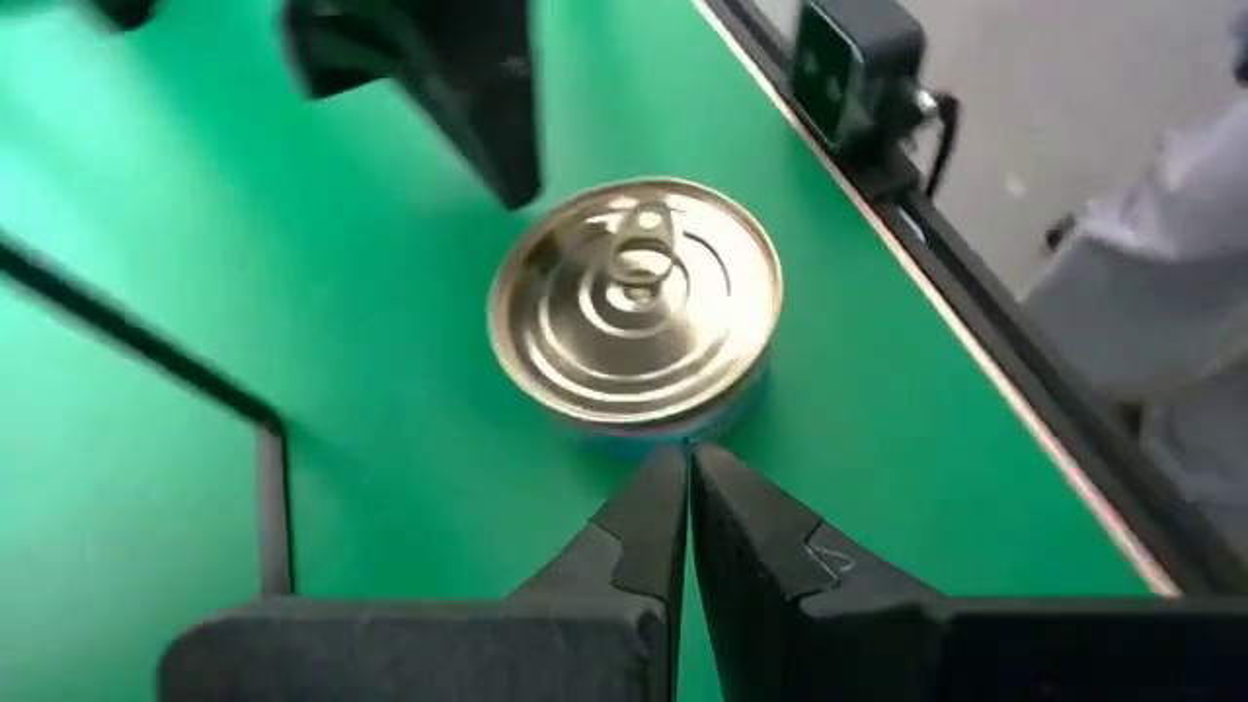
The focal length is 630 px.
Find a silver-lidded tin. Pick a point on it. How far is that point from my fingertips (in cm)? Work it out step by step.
Where the fingertips would meet: pixel (688, 467), depth ≈ 11.0 cm
Silver-lidded tin: pixel (638, 285), depth ≈ 17.9 cm
Ahead = object depth - fingertip depth = 17.9 - 11.0 = 6.9 cm
Right of the fingertips ≈ -0.8 cm
Down from the fingertips ≈ -3.9 cm
Distance = sqrt(ahead^2 + right^2 + down^2) = sqrt(6.9^2 + (-0.8)^2 + (-3.9)^2) = 8.0 cm
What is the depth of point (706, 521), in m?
0.087
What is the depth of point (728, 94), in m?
0.279
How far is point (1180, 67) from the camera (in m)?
1.300
